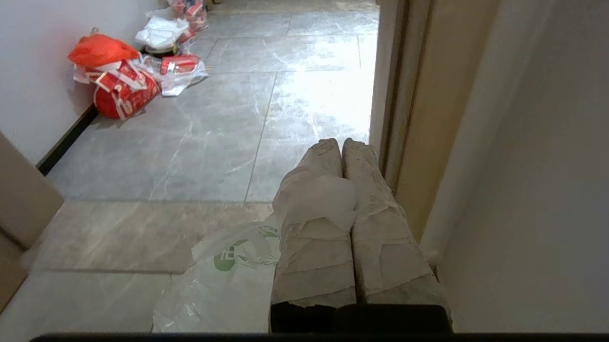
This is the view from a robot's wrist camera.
how far away is the point at 237,180 from the camera in this shot
~111 cm.
I need the actual distance from the point at 237,180 to the point at 61,23, not the on-screen one.
~92 cm.
Tell me which of the point at 566,34 and the point at 26,160 is more distant from the lens.
The point at 26,160.
Is the point at 152,138 more than 59 cm from where the picture was taken?
Yes.
The point at 116,315 is further than the point at 565,311 by how much?
~46 cm.
How far is the point at 152,138 to the point at 116,315?
~71 cm.
